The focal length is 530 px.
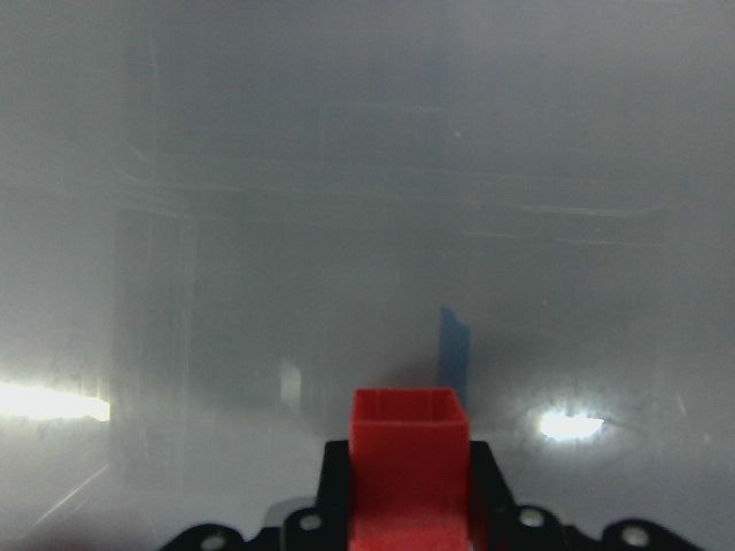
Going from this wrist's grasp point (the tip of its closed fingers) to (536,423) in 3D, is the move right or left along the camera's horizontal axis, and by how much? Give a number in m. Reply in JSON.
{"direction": "right", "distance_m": 0.042}

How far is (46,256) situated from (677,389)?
20.9 cm

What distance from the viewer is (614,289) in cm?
16.9

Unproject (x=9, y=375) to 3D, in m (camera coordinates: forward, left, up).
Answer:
(0.177, 0.121, -0.034)

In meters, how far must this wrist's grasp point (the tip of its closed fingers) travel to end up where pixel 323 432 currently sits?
0.032

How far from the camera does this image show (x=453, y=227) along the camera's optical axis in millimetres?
168

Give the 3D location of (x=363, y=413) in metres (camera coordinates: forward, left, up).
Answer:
(0.150, 0.002, -0.039)

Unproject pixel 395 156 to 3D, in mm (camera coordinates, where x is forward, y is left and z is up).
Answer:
(167, -7, 37)

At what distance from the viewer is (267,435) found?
17.6cm

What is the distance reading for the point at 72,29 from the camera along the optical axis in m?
0.166

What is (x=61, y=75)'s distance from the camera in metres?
0.168

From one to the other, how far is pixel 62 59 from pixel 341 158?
9.4 cm

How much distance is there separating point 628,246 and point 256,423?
133 millimetres

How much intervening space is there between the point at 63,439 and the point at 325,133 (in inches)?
5.29

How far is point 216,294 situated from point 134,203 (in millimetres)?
39

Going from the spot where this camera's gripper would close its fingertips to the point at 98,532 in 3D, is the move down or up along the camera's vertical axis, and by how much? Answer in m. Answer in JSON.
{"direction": "down", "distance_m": 0.030}

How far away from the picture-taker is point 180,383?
176 mm

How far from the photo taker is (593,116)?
0.538 feet

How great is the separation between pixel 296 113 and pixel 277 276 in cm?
5.2

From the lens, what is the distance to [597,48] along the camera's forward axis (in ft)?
0.532

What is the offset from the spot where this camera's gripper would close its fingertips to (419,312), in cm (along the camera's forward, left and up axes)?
(1.1, -0.3, 4.6)

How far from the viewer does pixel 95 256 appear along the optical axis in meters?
0.173
